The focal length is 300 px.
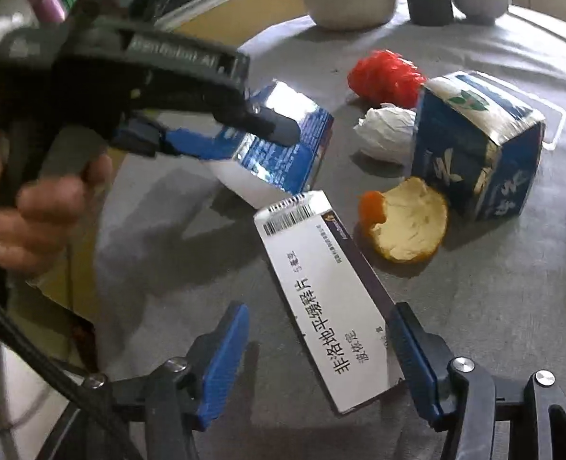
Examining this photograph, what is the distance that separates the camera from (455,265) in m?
0.137

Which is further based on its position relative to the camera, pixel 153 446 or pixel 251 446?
pixel 251 446

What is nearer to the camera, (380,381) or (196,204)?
(380,381)

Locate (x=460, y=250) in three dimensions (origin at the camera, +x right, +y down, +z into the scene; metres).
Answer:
(0.097, 0.012, 0.140)

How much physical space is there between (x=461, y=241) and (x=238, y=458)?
170 mm

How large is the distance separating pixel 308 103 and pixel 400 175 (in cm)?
9.0

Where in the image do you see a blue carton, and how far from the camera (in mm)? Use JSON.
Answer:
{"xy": [474, 145], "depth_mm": 107}

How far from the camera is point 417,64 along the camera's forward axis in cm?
26.1

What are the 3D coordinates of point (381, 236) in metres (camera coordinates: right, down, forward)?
(0.049, 0.003, 0.143)

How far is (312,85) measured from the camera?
29.3cm

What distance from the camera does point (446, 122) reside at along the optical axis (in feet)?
0.385

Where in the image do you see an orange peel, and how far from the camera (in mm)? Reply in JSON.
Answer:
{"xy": [407, 221], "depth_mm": 142}

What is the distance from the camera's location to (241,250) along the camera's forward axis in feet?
0.637

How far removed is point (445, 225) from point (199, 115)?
31.5 cm

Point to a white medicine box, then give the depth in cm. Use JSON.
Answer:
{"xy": [325, 299], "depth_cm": 14.4}

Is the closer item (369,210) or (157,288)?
(369,210)

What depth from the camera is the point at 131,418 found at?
6.7 cm

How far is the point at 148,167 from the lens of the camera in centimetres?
31.2

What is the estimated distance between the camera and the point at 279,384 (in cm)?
13.6

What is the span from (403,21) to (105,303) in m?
0.543
